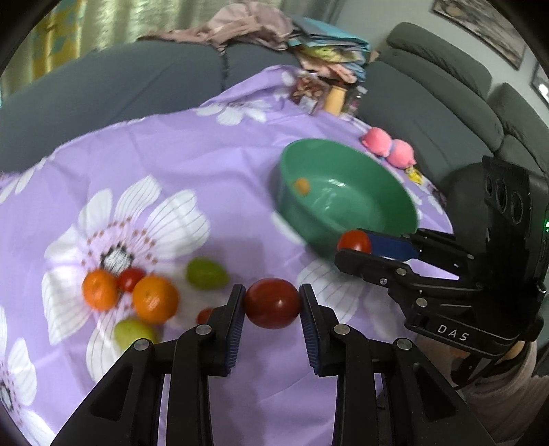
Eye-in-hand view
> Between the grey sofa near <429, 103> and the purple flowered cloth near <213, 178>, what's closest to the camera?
the purple flowered cloth
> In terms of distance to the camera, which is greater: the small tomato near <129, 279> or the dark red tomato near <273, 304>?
the small tomato
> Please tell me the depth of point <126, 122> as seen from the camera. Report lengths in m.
0.365 metres
